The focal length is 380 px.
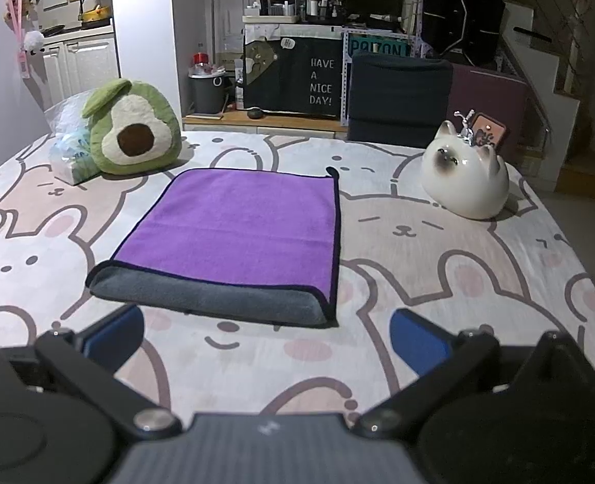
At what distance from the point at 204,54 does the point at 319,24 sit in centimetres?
83.9

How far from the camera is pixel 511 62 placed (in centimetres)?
183.2

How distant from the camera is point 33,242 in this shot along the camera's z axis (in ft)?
1.63

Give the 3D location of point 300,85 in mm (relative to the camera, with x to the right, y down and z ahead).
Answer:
(29, -965, 2231)

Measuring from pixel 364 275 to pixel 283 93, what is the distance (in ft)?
6.73

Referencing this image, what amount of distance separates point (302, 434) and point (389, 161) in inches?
29.21

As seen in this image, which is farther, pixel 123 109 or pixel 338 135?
pixel 338 135

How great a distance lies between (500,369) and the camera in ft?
0.27

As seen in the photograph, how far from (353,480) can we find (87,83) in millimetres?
2920

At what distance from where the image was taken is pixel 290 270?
0.48 m

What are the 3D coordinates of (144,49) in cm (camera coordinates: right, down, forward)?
(-96.2, -122.4, 208.2)

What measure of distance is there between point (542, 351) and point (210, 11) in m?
2.84

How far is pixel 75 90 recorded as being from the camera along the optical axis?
2308mm

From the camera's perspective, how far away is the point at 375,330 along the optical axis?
410 millimetres

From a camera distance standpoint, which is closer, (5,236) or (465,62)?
(5,236)

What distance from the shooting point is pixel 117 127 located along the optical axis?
62.6cm

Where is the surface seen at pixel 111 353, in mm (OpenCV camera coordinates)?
(-55, 35, 103)

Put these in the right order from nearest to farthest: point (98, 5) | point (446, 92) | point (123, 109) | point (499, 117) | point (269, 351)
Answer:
point (269, 351) < point (123, 109) < point (446, 92) < point (499, 117) < point (98, 5)

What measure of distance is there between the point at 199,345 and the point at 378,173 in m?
0.47

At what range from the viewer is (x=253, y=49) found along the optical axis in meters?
2.14

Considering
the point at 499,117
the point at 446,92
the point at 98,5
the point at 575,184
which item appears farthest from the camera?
the point at 575,184

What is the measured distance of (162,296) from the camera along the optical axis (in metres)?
0.41

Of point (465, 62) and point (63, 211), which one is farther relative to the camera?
point (465, 62)
